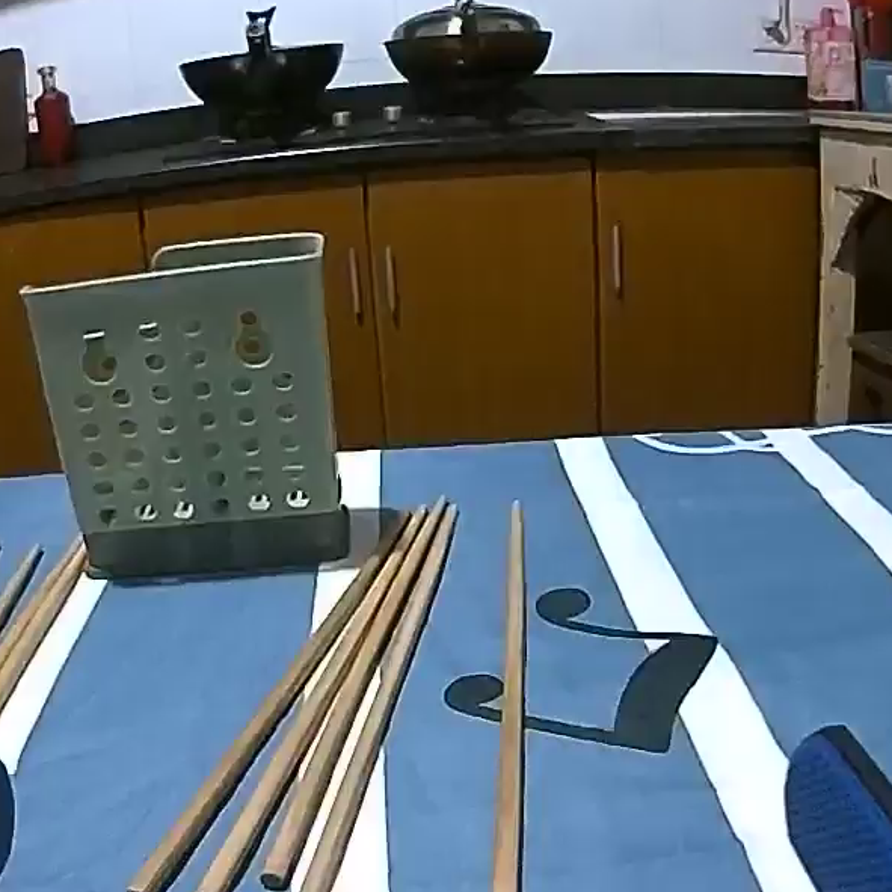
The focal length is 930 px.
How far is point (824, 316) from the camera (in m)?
1.478
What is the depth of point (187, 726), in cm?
32.4
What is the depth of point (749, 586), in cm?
38.4
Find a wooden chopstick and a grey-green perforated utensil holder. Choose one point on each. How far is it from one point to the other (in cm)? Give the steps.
Wooden chopstick: at (172, 855), depth ≈ 25.8 cm
Grey-green perforated utensil holder: at (189, 399), depth ≈ 40.2 cm
Offset across the image ≈ 15.0 cm
Depth offset = 40.2 − 25.8 = 14.4 cm
Total distance = √(offset across the image² + depth offset²) = √(15.0² + 14.4²) = 20.8 cm
